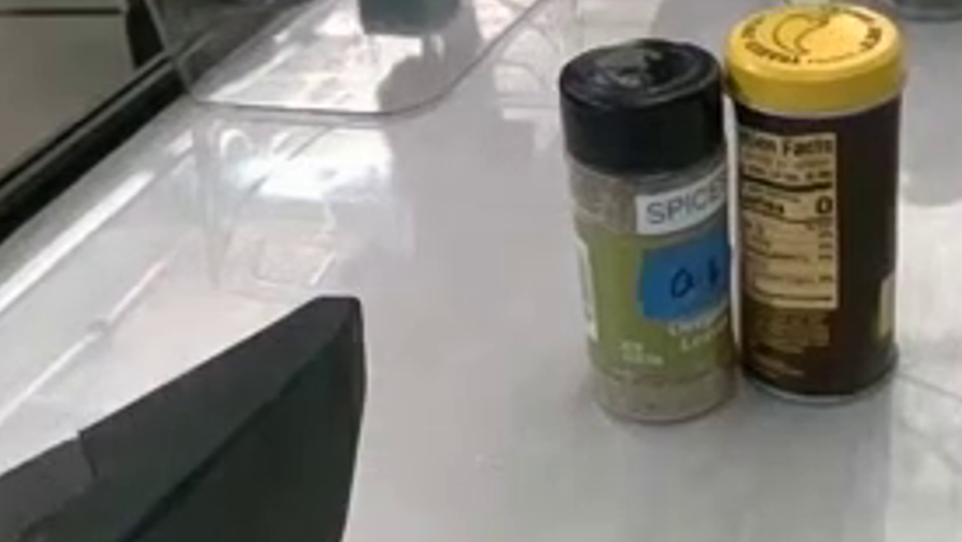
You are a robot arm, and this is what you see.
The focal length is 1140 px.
To fit around the black-lidded jar at 645,236, the fingers should spread 0.042 m.
In reality, the yellow-lidded jar at 816,204 is 0.044 m wide.
A ruler laid along the black-lidded jar at 645,236 would read about 0.112 m.
